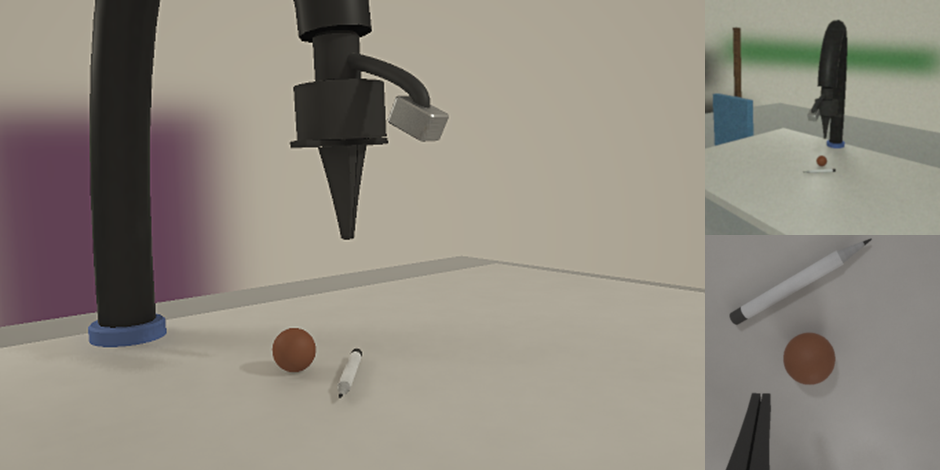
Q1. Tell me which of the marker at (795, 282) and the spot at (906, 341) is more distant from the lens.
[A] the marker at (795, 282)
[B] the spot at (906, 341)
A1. [B]

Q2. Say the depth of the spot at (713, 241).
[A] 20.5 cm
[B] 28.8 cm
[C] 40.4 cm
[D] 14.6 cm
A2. [A]

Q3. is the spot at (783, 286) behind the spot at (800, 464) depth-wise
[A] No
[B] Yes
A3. [A]

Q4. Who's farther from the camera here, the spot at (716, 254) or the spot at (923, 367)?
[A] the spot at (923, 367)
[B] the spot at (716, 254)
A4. [A]

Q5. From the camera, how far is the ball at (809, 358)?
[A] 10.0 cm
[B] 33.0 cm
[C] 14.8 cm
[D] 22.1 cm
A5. [D]

